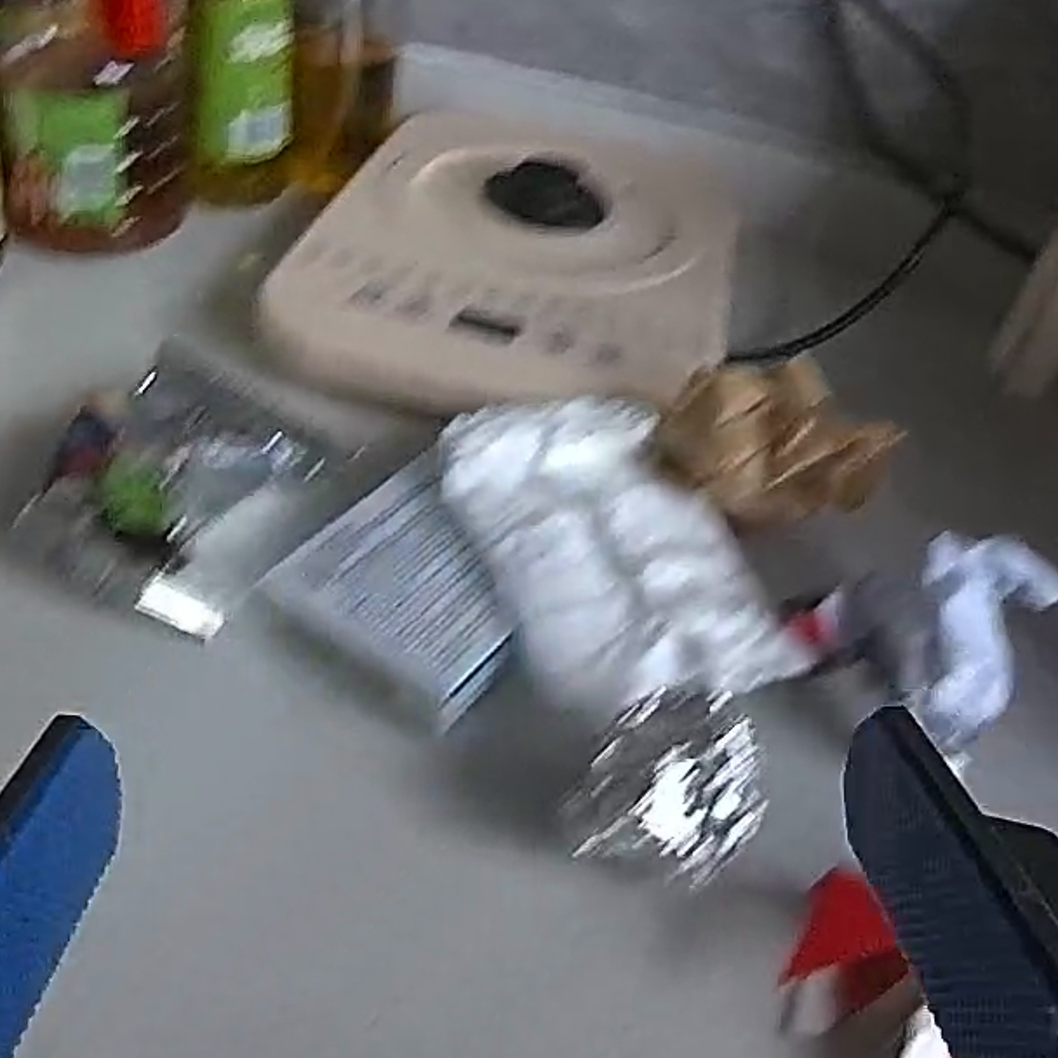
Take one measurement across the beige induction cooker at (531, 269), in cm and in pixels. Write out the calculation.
Real size ≈ 18.4 cm
Opposite edges: (283, 253), (731, 283)
Size in pixels = sqrt((731 - 283)^2 + (283 - 253)^2) = 449 px
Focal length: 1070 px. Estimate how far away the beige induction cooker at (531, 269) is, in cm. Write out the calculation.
Depth = focal length * real size / size in pixels = 1070 * 18.4 / 449 = 43.8 cm
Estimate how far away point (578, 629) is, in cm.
28.1
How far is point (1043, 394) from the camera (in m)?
0.459
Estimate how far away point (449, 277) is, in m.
0.412
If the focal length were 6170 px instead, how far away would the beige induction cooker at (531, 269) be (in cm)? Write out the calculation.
Depth = focal length * real size / size in pixels = 6170 * 18.4 / 449 = 252.8 cm
